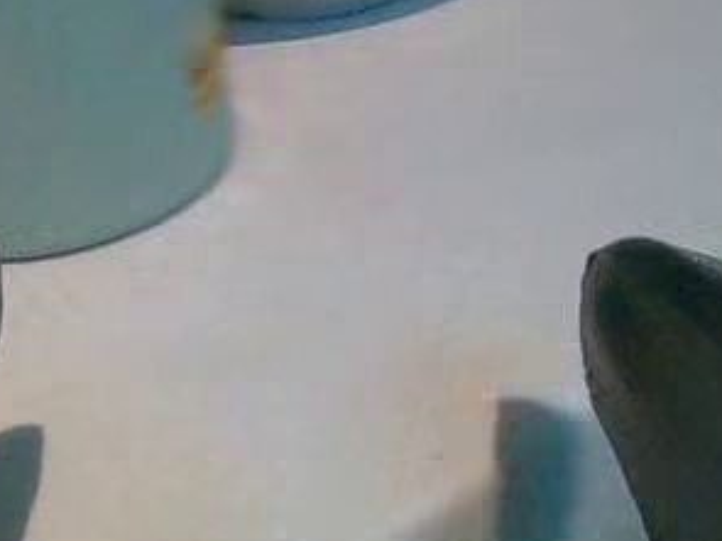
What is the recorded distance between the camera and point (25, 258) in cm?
18.6

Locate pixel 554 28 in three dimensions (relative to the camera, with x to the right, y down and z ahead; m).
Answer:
(0.049, -0.062, 0.258)

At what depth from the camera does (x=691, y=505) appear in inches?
3.48

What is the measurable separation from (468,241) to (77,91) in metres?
0.07

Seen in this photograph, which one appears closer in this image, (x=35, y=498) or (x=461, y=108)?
(x=35, y=498)

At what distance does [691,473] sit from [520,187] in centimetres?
11.0

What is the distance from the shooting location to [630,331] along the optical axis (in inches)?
3.82

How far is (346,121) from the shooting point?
224 mm

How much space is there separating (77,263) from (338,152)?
6.1 cm

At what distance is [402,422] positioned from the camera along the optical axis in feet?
0.47

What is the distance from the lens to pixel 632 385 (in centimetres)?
9.7

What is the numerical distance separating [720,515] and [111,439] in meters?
0.09

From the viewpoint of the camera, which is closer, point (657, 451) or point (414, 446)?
point (657, 451)

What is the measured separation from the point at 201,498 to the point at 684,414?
0.219 ft

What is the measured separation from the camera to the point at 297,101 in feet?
0.77

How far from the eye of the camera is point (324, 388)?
5.85 inches

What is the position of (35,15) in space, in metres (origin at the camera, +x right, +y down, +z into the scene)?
(-0.055, -0.043, 0.161)

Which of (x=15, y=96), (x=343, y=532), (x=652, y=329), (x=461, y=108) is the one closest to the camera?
(x=652, y=329)

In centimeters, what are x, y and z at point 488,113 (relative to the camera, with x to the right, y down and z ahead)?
(2.7, -3.4, 22.1)

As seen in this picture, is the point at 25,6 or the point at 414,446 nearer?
the point at 414,446

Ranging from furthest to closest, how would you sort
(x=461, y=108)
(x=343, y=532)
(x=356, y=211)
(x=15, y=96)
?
(x=461, y=108) > (x=356, y=211) > (x=15, y=96) > (x=343, y=532)

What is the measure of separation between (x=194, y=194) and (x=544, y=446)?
0.299 feet

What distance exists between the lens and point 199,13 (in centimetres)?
18.6
